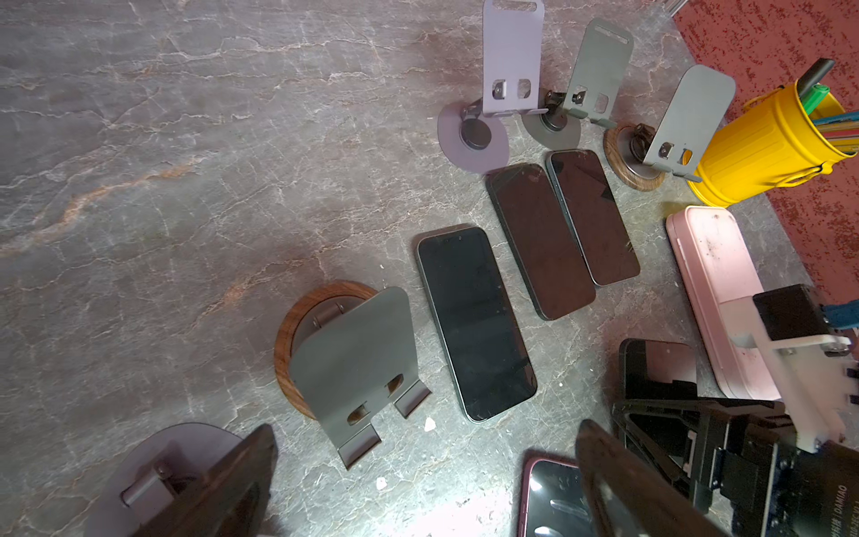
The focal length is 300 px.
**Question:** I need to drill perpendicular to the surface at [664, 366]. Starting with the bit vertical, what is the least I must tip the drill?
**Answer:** ~3 deg.

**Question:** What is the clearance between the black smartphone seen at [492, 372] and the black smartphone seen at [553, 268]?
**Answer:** ~2.7 cm.

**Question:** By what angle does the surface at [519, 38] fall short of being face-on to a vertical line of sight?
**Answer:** ~40 deg.

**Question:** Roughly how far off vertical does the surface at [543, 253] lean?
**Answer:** ~88 deg.

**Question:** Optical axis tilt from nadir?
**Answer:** ~24 deg.

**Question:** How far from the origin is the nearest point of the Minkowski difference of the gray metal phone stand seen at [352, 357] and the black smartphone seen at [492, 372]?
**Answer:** ~2.9 cm.

